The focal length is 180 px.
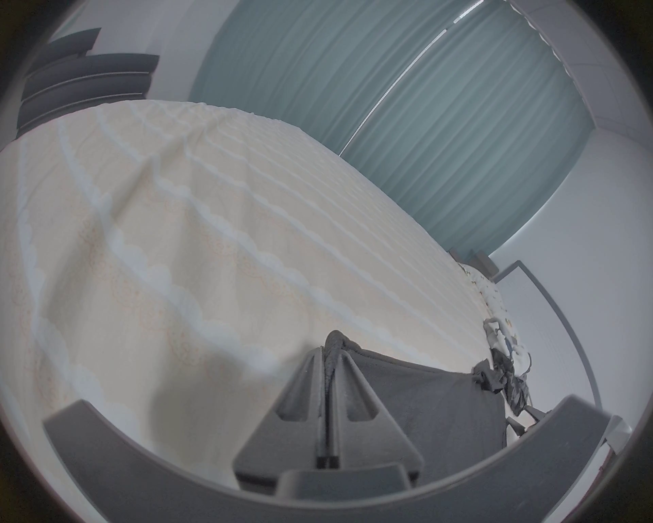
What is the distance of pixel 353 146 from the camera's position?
46.78 inches

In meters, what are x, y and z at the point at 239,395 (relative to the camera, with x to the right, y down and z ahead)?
(-0.048, 0.074, 0.078)

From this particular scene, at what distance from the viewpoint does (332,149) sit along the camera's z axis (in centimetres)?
122.6

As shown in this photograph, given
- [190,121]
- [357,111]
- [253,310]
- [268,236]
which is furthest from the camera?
[357,111]

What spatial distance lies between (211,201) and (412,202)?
1510 millimetres

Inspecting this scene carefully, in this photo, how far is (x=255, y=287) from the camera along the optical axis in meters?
0.130

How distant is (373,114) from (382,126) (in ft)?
0.373

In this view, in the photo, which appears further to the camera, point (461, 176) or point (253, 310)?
point (461, 176)

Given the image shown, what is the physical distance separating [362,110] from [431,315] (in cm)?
140.1

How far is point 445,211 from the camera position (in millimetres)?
1322

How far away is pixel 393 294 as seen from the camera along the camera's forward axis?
0.252m

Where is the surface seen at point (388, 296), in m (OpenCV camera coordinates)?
(0.088, 0.049, 0.239)

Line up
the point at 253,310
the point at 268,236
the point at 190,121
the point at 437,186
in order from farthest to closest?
the point at 437,186
the point at 190,121
the point at 268,236
the point at 253,310

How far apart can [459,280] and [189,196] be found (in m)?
1.034

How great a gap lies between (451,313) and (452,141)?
1368 mm

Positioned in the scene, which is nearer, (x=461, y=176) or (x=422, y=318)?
(x=422, y=318)

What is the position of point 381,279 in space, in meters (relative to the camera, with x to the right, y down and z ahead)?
(0.083, 0.027, 0.257)

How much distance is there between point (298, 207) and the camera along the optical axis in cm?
24.8

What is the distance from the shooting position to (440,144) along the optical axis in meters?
1.033

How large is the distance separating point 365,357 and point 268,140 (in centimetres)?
52.5

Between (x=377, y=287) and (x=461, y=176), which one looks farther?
(x=461, y=176)

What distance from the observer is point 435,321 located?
0.934 ft

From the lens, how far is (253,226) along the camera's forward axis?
6.63 inches
